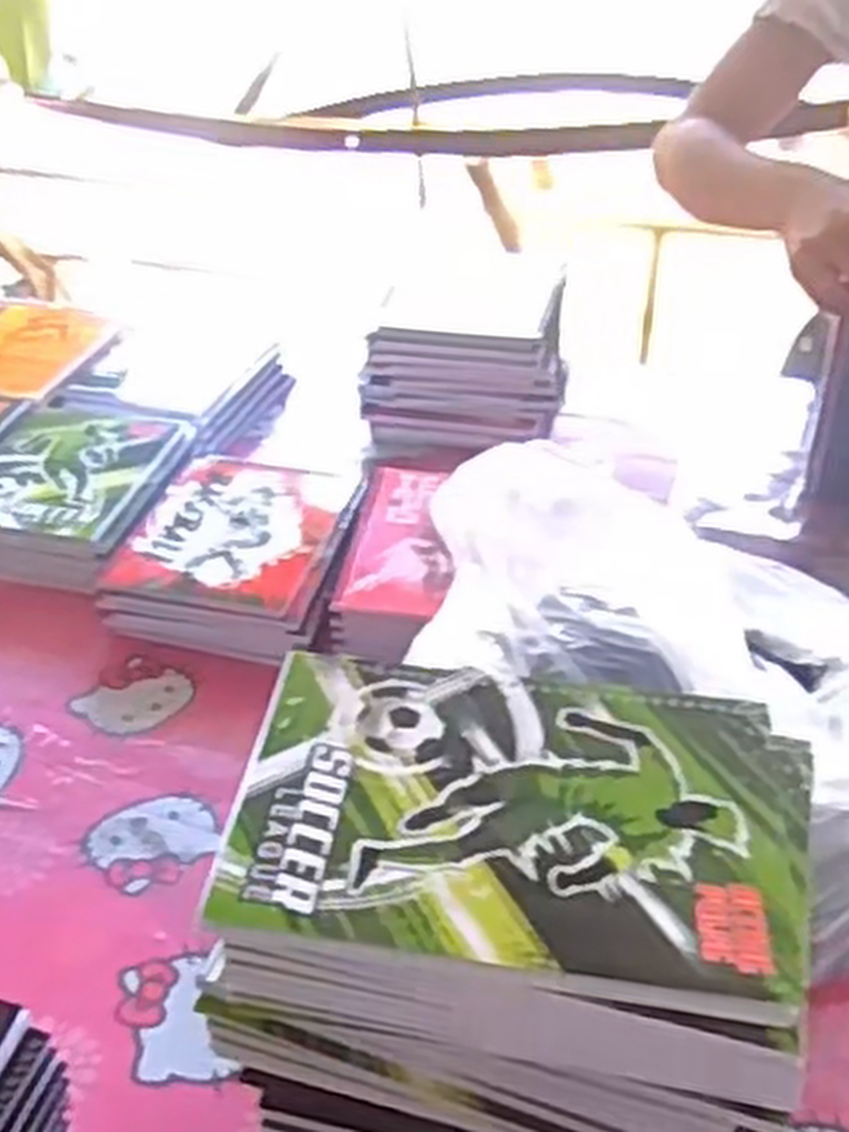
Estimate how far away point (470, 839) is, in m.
0.465
